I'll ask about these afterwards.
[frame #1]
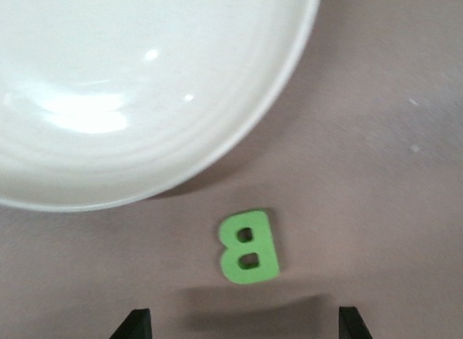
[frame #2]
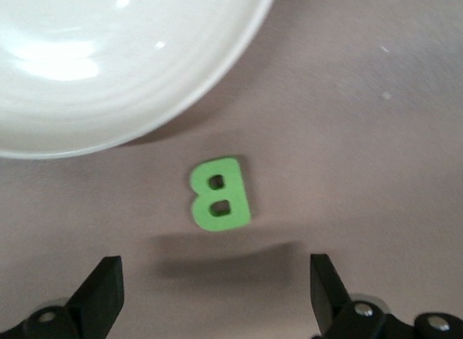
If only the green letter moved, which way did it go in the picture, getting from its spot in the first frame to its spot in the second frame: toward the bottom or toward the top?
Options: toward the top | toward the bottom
toward the top
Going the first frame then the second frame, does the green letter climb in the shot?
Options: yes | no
yes
